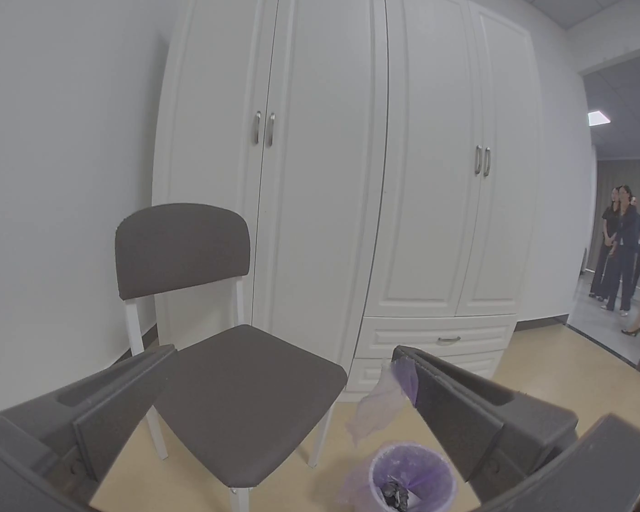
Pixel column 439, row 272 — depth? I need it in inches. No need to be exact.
The depth is 34 in.
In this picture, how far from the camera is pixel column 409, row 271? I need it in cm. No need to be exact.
Depth: 84 cm.
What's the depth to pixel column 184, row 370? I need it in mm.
458 mm from the camera.
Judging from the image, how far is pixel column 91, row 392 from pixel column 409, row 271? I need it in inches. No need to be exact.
Close to 35 in.
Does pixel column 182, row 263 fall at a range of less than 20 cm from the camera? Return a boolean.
False
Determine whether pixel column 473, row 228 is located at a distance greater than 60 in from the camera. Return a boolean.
False
